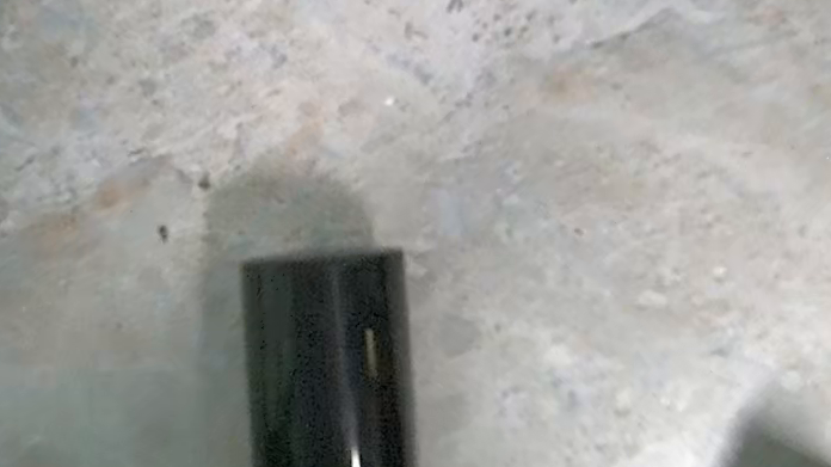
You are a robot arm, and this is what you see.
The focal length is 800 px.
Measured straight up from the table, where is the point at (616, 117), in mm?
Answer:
About 0mm
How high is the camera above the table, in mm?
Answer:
About 108mm
